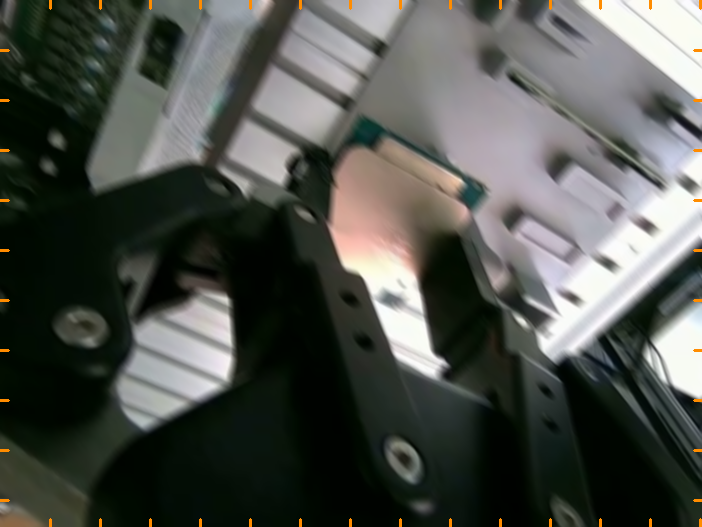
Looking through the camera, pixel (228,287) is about 11.3 centimetres away.
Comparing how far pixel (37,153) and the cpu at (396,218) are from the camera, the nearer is the cpu at (396,218).
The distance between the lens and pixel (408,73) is 30.7 centimetres.
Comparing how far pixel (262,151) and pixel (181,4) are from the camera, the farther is pixel (262,151).
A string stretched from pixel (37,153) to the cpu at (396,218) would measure 28.1 centimetres.
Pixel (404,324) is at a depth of 42.1 centimetres.
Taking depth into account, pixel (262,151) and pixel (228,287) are 24.4 centimetres apart.
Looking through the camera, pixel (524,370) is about 10.0 centimetres away.
